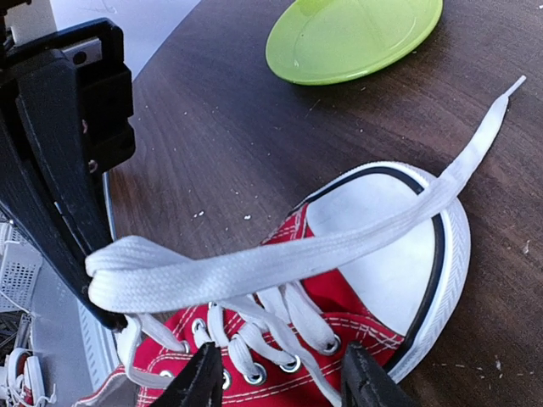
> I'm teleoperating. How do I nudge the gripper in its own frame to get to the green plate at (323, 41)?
Right: 3.6 cm, up: 12.2 cm and forward: 17.7 cm
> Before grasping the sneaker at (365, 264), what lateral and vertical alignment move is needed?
Right: 2.8 cm and up: 3.0 cm
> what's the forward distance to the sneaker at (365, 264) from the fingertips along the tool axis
1.4 cm
